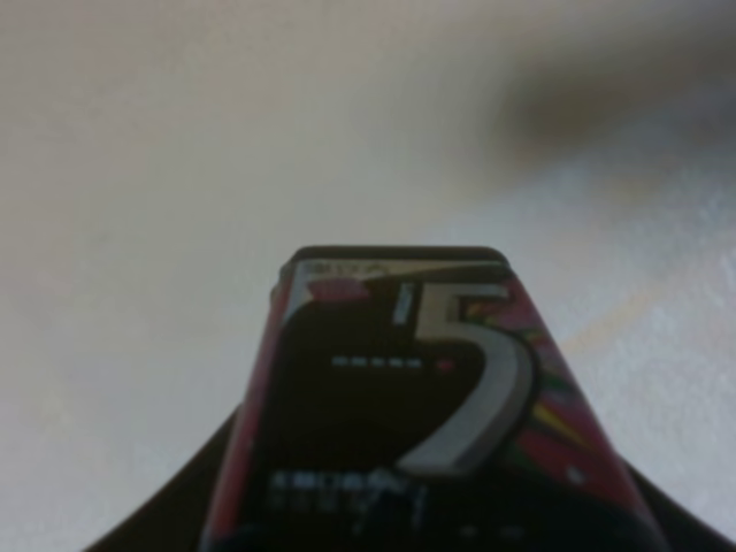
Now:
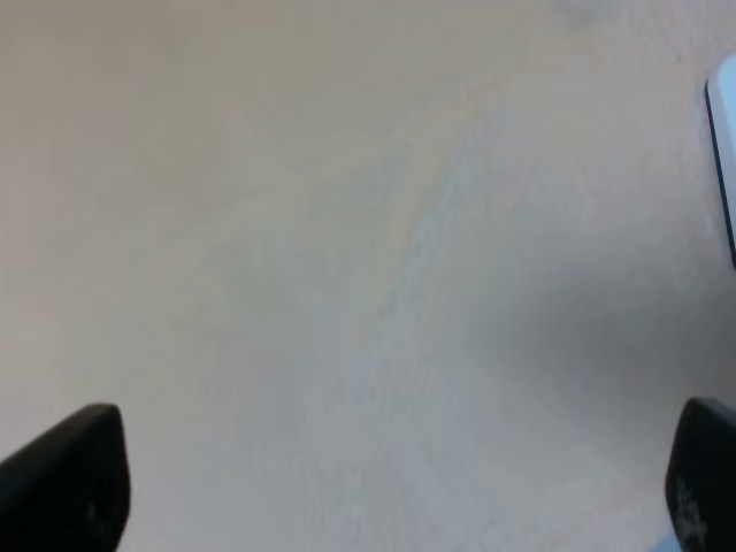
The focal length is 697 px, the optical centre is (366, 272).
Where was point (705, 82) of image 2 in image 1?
out of view
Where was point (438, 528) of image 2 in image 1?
out of view
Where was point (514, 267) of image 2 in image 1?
out of view
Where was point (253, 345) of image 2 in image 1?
out of view
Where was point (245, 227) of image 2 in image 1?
out of view
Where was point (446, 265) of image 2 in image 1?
out of view
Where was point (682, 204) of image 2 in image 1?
out of view
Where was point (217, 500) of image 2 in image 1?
out of view
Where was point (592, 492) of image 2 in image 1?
out of view
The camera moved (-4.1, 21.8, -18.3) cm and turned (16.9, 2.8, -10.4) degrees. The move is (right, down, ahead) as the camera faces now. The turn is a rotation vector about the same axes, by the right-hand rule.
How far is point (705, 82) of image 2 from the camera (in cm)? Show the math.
Same point in image 1: out of view, so can't triangulate
Estimated depth ≈ 39.7 cm
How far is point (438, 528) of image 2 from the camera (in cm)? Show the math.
Same point in image 1: out of view, so can't triangulate
Estimated depth ≈ 37.6 cm
